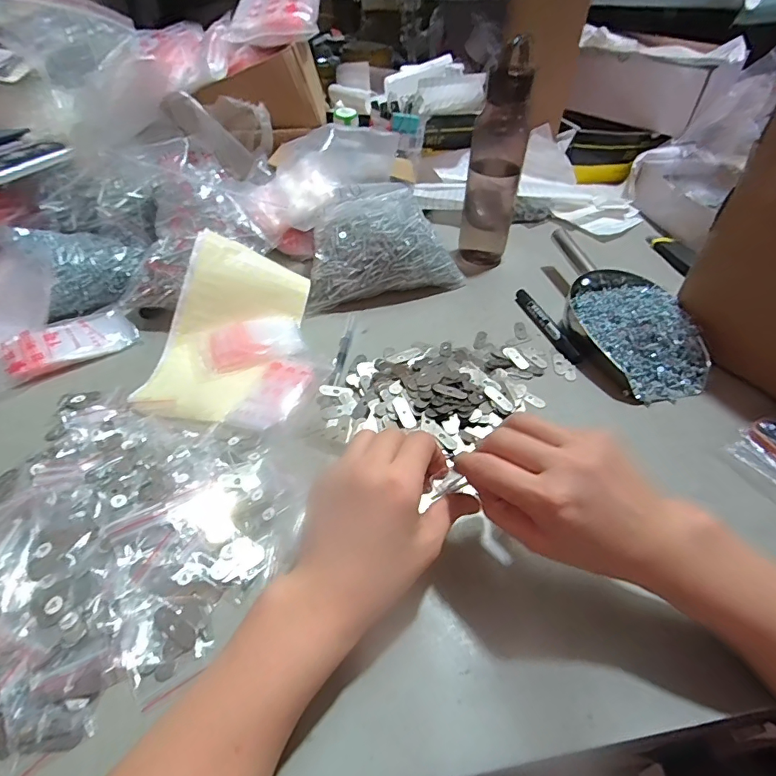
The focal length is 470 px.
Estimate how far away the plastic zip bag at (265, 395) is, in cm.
44.5
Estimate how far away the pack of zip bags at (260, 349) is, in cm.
49.2
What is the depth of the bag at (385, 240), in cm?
58.4
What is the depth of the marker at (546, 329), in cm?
55.6
